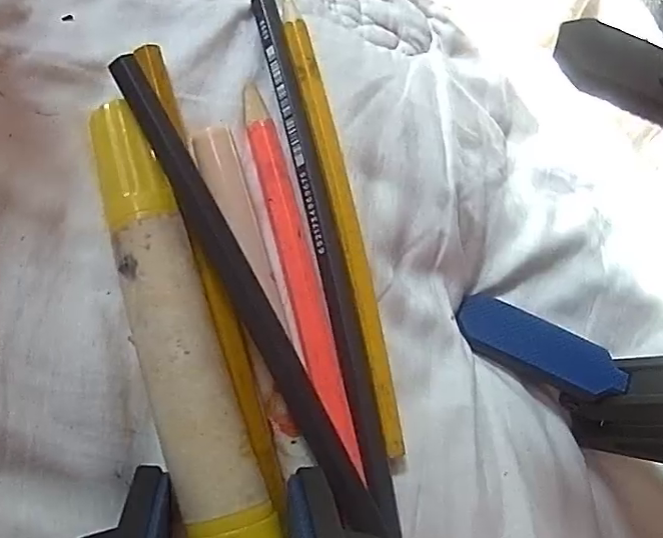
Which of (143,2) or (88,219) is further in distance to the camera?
(143,2)

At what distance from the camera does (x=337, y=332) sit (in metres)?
0.145

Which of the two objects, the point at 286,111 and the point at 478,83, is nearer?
the point at 286,111

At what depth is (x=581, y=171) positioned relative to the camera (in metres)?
0.244

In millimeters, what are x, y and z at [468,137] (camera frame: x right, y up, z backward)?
(46, 44, -200)

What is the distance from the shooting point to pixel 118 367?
0.393 feet

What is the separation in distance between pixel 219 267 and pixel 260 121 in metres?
0.047

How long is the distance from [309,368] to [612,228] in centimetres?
16.9

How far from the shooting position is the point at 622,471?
20.6cm

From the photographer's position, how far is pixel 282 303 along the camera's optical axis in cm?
14.1

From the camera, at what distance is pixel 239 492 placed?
111 millimetres

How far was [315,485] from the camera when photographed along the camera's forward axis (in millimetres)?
111

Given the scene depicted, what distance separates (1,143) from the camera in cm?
12.2

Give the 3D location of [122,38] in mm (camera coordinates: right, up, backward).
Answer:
(-53, 63, -150)

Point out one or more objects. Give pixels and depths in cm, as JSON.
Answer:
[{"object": "dark pencil", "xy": [288, 111], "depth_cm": 16.0}, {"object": "thick marker", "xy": [196, 371], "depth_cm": 11.6}, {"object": "yellow pencil", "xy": [349, 251], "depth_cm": 15.5}, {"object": "pale pencil", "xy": [226, 191], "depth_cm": 14.0}, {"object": "orange pencil", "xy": [293, 251], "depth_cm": 14.5}, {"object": "black pencil", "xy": [238, 271], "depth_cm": 12.6}]

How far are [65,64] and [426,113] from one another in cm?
10.9

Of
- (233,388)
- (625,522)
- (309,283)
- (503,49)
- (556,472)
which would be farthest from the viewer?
(503,49)

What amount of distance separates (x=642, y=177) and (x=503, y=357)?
18.9 centimetres
